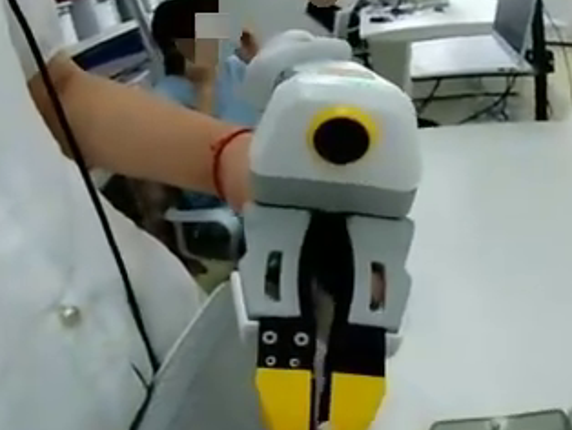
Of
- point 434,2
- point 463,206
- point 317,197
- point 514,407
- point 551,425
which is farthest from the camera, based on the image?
point 434,2

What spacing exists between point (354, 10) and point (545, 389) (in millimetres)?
3586

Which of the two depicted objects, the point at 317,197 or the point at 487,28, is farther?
the point at 487,28

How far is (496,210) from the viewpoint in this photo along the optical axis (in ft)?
1.598

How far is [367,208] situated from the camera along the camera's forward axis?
0.575 feet

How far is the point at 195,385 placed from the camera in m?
0.263

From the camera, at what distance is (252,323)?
0.149 m

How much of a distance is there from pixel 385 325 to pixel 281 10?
4.183 metres

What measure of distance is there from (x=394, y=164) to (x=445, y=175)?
1.590 ft

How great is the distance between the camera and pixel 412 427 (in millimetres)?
290

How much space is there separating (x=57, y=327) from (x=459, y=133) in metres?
0.722

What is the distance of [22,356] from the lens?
0.542 ft

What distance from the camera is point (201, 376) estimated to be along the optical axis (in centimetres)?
26.8

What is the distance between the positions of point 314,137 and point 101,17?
1.949m

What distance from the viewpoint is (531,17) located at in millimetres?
598

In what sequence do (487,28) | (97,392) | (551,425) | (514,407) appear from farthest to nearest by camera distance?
(487,28), (514,407), (551,425), (97,392)

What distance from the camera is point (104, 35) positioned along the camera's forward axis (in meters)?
1.566

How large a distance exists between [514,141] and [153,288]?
657 millimetres

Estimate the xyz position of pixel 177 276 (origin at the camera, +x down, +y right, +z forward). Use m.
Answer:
(0.050, -0.095, 0.326)

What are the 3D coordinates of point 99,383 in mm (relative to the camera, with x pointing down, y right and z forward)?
(95, -117, 199)

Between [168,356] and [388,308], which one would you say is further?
[168,356]

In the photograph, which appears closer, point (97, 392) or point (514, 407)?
point (97, 392)

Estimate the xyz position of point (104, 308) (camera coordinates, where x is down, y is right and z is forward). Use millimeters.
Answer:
(55, -120, 229)
